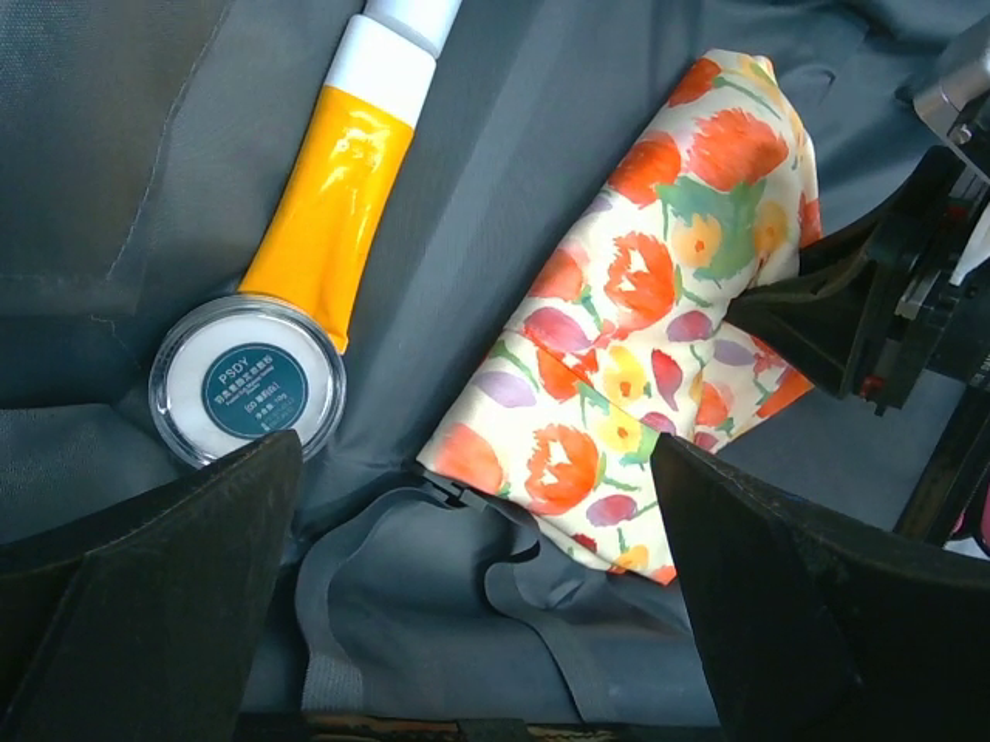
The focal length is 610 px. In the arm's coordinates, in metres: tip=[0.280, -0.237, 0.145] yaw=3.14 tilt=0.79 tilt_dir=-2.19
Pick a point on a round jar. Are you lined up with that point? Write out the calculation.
Round jar: pixel (246, 381)
Where the gripper would land if lowered straight down: (344, 361)
Offset right in the image ≈ -0.040 m
Offset up in the image ≈ 0.002 m
Image right, in the arm's axes = (cos(yaw), sin(yaw)) = (cos(3.14), sin(3.14)) = (-1.000, 0.002)
Image up, in the arm's axes = (-sin(yaw), cos(yaw)) = (-0.002, -1.000)
Move = offset right × image right + offset up × image up = -0.040 × (-1.000, 0.002) + 0.002 × (-0.002, -1.000) = (0.040, -0.002) m
New position = tip + move = (0.280, -0.237) + (0.040, -0.002) = (0.320, -0.239) m
Distance to move = √(0.040² + (-0.002)²) = 0.040 m
Lined up (within 0.02 m)? 0.040 ≥ 0.02, so no
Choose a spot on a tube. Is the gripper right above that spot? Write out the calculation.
Tube: pixel (333, 200)
Where the gripper would land if lowered straight down: (344, 361)
Offset right in the image ≈ -0.003 m
Offset up in the image ≈ 0.061 m
Image right, in the arm's axes = (cos(yaw), sin(yaw)) = (cos(3.14), sin(3.14)) = (-1.000, 0.002)
Image up, in the arm's axes = (-sin(yaw), cos(yaw)) = (-0.002, -1.000)
Move = offset right × image right + offset up × image up = -0.003 × (-1.000, 0.002) + 0.061 × (-0.002, -1.000) = (0.003, -0.061) m
New position = tip + move = (0.280, -0.237) + (0.003, -0.061) = (0.283, -0.298) m
Distance to move = √(0.003² + (-0.061)²) = 0.061 m
Lined up (within 0.02 m)? 0.061 ≥ 0.02, so no
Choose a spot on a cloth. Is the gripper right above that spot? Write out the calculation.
Cloth: pixel (650, 342)
Where the gripper would land if lowered straight down: (344, 361)
Offset right in the image ≈ 0.139 m
Offset up in the image ≈ -0.002 m
Image right, in the arm's axes = (cos(yaw), sin(yaw)) = (cos(3.14), sin(3.14)) = (-1.000, 0.002)
Image up, in the arm's axes = (-sin(yaw), cos(yaw)) = (-0.002, -1.000)
Move = offset right × image right + offset up × image up = 0.139 × (-1.000, 0.002) + (-0.002) × (-0.002, -1.000) = (-0.139, 0.002) m
New position = tip + move = (0.280, -0.237) + (-0.139, 0.002) = (0.141, -0.235) m
Distance to move = √((-0.139)² + 0.002²) = 0.139 m
Lined up (within 0.02 m)? 0.139 ≥ 0.02, so no
